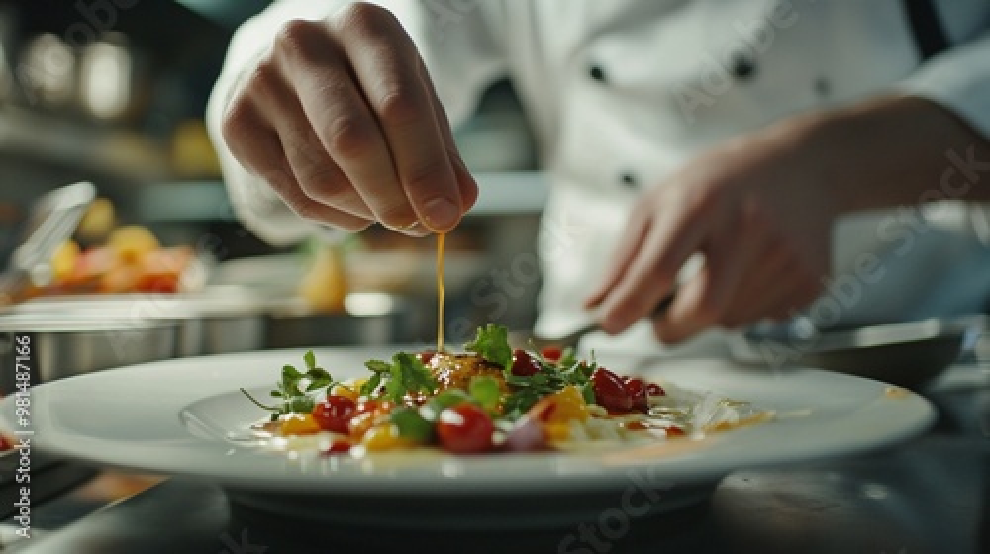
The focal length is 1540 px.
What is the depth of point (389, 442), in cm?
45.4
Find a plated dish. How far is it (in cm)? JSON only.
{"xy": [486, 404], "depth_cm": 47.9}
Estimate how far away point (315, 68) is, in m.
0.541
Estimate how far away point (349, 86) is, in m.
0.531
